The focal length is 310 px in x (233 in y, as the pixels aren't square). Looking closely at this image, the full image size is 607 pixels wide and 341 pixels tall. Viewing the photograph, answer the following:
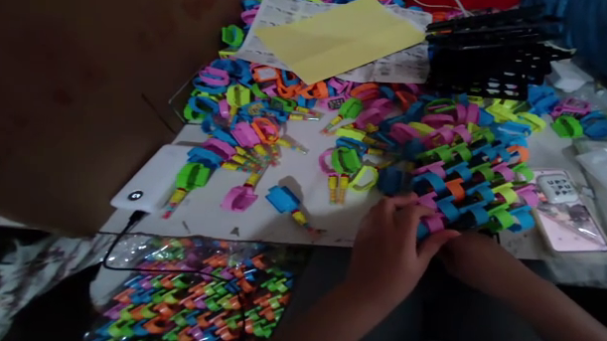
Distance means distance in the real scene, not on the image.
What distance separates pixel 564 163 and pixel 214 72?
0.652m

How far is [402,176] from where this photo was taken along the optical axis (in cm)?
46.4

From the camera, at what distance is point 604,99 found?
517 millimetres

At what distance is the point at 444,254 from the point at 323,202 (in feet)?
0.645

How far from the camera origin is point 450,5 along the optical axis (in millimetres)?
678

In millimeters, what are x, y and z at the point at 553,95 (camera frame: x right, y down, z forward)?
(488, -192, 518)

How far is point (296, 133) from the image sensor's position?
585mm

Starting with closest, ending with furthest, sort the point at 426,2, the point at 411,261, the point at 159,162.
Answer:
the point at 411,261, the point at 159,162, the point at 426,2

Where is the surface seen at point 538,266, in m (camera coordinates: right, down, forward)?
(0.301, 0.167, 0.370)

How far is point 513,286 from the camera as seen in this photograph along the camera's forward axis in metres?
0.259

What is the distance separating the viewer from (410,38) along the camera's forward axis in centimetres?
62.3

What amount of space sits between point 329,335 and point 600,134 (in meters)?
0.597

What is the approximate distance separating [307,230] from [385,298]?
0.184 meters

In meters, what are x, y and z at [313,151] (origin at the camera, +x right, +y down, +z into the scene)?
(0.018, -0.043, 0.543)

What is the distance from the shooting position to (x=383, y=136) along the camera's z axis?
19.82 inches

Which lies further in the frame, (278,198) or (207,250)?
(207,250)

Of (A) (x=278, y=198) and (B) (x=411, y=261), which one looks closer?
(B) (x=411, y=261)

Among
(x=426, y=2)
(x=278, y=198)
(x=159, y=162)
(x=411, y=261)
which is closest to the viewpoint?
(x=411, y=261)

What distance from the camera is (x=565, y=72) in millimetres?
514

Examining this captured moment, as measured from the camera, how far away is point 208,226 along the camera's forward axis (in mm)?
494

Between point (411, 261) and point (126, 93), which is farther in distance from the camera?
point (126, 93)

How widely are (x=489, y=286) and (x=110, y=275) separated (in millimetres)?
882

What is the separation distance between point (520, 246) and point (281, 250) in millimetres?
518
